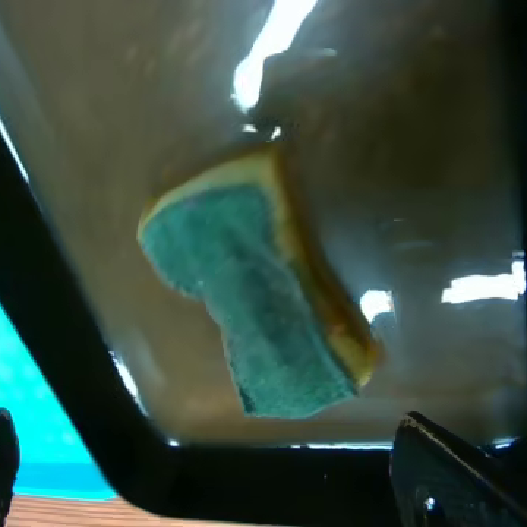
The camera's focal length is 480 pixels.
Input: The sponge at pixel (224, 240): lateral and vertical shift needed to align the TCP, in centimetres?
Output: right: 0.8, then up: 0.5
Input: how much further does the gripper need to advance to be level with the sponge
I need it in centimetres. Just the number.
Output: 9.2
